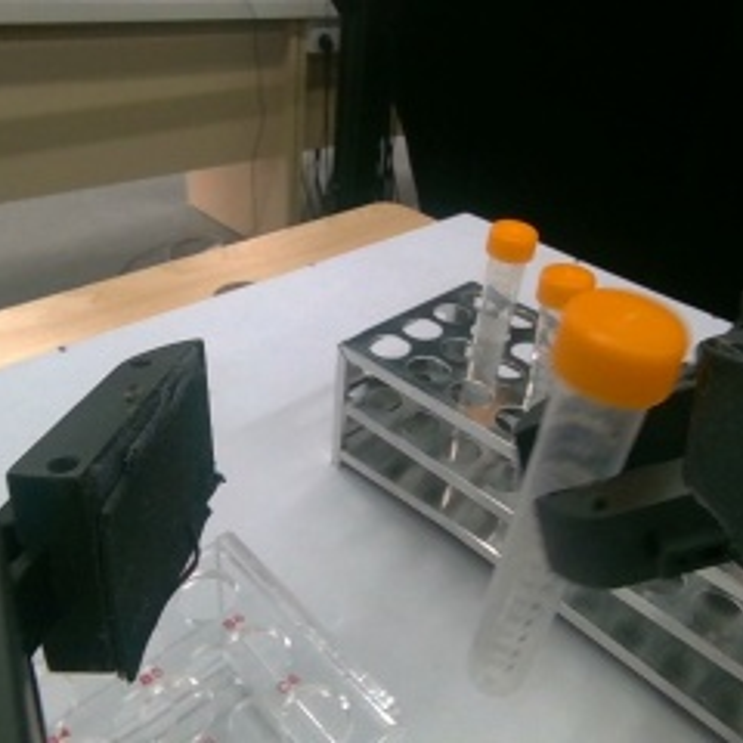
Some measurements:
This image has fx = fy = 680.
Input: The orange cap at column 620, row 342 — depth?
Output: about 104 mm
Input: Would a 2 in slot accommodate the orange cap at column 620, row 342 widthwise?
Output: yes
